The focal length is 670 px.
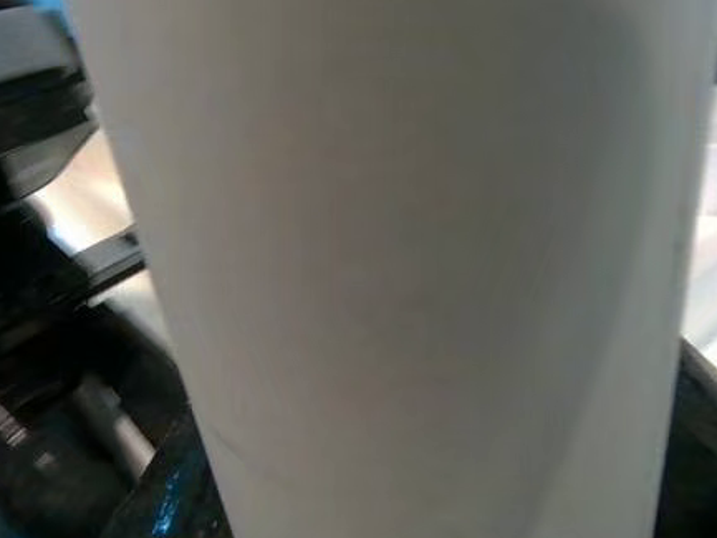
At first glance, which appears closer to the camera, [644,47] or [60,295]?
[644,47]

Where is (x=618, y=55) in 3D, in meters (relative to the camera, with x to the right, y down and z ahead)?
(0.018, -0.015, 0.047)

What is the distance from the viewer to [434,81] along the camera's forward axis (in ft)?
0.149

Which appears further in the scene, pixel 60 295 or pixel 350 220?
pixel 60 295

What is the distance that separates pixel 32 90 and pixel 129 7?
77 millimetres

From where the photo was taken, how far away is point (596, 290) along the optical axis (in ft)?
0.179

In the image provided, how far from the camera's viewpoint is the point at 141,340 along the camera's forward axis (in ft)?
0.534

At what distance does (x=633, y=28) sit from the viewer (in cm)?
4.6

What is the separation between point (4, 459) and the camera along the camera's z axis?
5.42 inches

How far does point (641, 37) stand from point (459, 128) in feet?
0.046

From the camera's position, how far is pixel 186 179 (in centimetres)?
5.2

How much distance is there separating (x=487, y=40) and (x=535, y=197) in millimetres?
12

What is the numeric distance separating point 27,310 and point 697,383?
125 millimetres

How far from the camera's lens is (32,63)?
11.2 cm

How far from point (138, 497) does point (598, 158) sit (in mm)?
51

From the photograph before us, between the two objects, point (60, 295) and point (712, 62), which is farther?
point (60, 295)

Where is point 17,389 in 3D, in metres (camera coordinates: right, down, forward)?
(-0.075, 0.027, 0.146)

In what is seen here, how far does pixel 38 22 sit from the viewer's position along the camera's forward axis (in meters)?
0.116

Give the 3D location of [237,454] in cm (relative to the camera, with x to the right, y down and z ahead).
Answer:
(-1.0, 1.5, 5.5)

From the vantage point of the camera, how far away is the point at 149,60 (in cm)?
4.8
